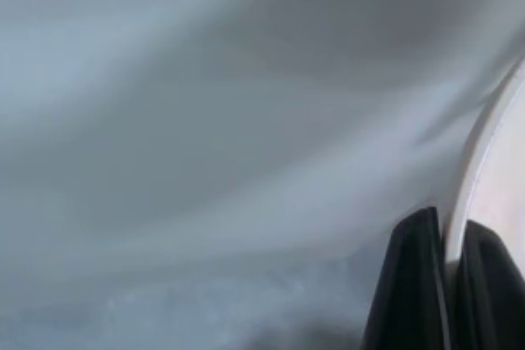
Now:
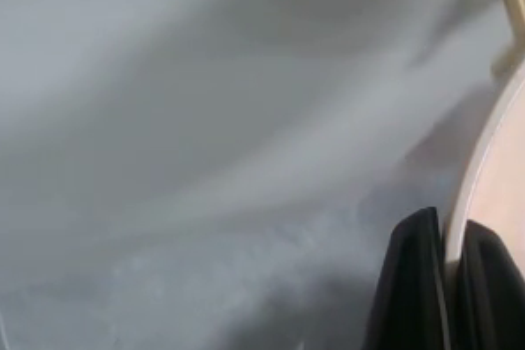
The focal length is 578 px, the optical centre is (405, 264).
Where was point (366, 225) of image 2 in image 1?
[354, 276]
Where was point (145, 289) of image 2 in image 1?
[136, 322]
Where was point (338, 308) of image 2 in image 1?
out of view
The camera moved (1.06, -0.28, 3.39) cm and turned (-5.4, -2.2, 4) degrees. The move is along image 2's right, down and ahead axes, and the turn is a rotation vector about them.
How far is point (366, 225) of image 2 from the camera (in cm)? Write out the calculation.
In image 1: (354, 276)
Lens distortion: small
Corrected for the turn = (354, 276) rotated by (5.4, 2.2, -4) degrees = (375, 224)
Parallax in x = 375 - 366 = 9 px, too small to triangulate
Depth by eye: about 79.6 cm
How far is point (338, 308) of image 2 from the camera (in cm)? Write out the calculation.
In image 1: out of view, so can't triangulate
Depth by eye: about 77.3 cm
